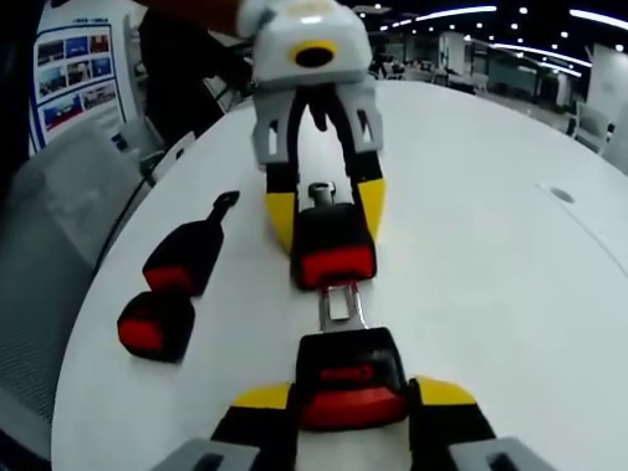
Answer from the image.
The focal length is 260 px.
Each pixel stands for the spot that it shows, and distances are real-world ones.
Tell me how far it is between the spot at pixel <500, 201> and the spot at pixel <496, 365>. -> 20.0 centimeters
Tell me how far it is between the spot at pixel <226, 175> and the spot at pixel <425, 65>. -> 572.7 centimeters
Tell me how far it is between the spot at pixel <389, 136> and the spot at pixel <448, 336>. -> 37.4 centimeters
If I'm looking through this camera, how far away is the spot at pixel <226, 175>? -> 35.8 centimeters
